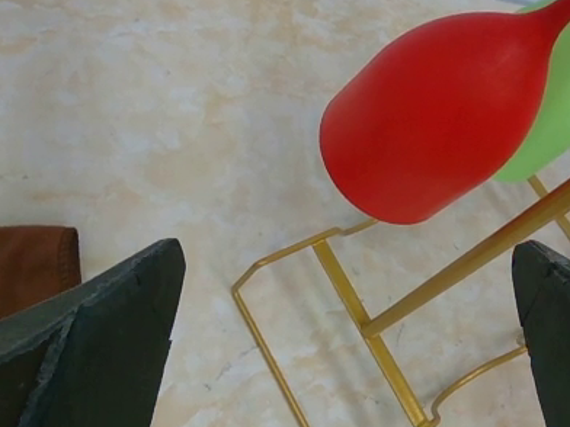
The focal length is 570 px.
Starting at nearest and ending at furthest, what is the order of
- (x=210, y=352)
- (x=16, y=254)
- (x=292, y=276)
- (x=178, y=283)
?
(x=178, y=283) < (x=16, y=254) < (x=210, y=352) < (x=292, y=276)

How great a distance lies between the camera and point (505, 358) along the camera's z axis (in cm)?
46.2

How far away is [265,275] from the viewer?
17.17 inches

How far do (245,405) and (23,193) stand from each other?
0.209 meters

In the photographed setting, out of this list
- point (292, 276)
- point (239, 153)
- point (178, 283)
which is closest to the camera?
point (178, 283)

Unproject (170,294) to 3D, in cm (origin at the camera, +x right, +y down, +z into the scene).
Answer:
(-2.8, 2.0, 14.5)

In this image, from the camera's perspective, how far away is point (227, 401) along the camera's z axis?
0.390m

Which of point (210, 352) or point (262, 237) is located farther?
point (262, 237)

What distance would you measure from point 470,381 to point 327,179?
7.90 inches

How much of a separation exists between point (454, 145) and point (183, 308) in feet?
0.812

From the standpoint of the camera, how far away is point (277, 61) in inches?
20.76

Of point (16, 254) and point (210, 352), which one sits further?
point (210, 352)

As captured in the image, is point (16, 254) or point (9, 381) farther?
point (16, 254)

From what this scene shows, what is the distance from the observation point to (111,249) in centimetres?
40.9

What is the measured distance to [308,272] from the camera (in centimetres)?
44.8

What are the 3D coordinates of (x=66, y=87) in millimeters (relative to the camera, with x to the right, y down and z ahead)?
(-168, -97, 451)

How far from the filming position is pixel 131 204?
428 millimetres

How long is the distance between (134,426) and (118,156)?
13.48 inches

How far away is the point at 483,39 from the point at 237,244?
27.3cm

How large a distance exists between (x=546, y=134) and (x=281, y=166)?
0.244 m

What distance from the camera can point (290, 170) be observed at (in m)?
0.481

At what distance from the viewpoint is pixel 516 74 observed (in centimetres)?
20.4

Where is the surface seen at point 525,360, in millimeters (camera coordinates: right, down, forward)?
(205, 126, 472)
